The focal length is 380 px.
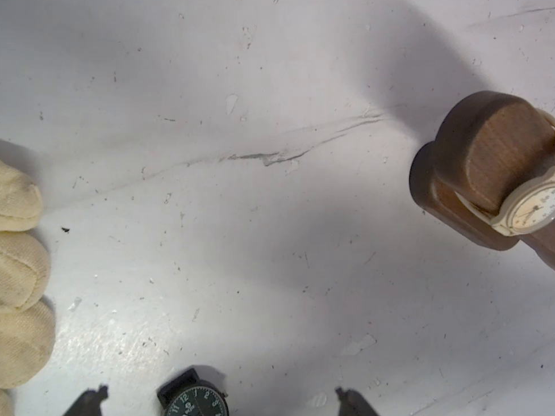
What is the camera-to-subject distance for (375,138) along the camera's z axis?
0.27m

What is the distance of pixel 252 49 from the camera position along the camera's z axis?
8.45 inches

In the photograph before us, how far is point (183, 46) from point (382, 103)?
0.14 meters

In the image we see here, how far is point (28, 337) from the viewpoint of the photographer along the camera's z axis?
17.0 cm

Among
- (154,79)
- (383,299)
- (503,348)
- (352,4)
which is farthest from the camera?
(503,348)

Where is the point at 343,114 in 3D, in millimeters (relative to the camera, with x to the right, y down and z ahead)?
(41, -57, 256)

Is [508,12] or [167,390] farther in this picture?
[508,12]

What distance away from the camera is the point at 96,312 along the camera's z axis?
0.639 feet

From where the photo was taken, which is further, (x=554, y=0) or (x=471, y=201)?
(x=554, y=0)

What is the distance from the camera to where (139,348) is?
211 mm

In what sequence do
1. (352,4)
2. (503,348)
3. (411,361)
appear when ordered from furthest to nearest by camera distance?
(503,348), (411,361), (352,4)

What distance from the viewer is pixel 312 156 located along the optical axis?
24.9 centimetres

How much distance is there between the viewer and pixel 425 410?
1.181 ft

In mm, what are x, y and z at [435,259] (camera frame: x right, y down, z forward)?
(124, 38, 330)

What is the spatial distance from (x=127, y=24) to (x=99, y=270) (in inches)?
4.66

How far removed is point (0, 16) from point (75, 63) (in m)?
0.03

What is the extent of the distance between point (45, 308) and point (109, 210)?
5.4 cm

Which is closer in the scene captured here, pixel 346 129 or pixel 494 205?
pixel 494 205

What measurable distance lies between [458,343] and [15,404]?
1.130 feet

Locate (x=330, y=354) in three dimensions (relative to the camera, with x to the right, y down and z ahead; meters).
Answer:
(0.036, 0.100, 0.289)

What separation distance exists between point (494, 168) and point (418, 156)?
91 mm

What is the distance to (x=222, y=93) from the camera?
21.0 cm

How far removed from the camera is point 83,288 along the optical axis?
0.621ft
